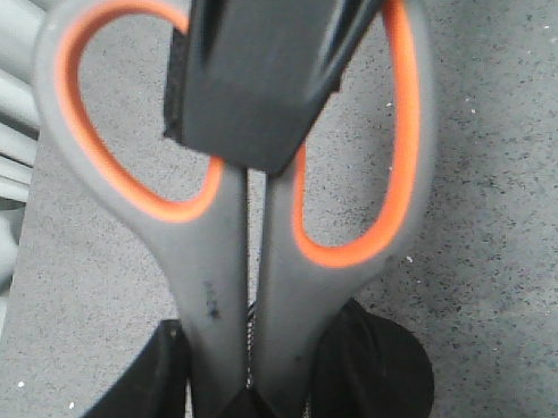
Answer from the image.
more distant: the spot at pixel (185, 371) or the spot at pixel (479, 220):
The spot at pixel (479, 220).
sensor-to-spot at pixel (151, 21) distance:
24.0 inches.
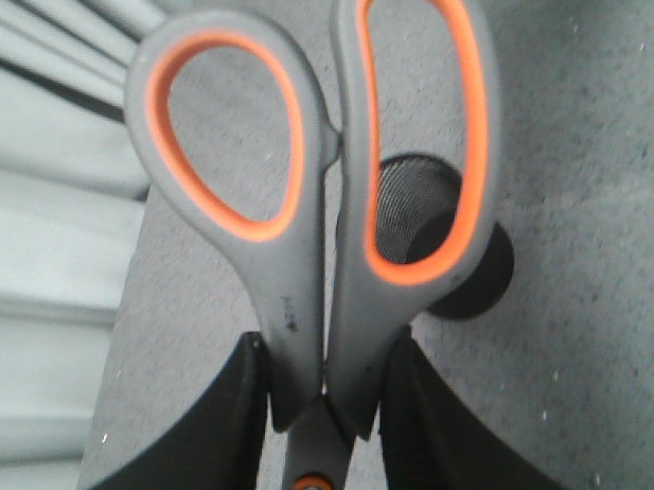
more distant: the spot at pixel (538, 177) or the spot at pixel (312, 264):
The spot at pixel (538, 177).
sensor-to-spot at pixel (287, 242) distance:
3.9 inches.
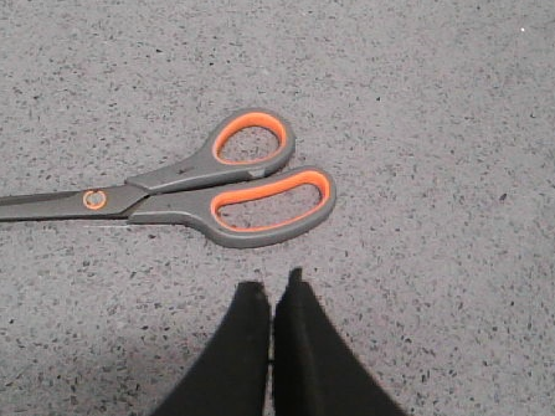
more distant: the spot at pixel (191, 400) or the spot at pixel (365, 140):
The spot at pixel (365, 140).
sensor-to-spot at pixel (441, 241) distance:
13.0 inches.
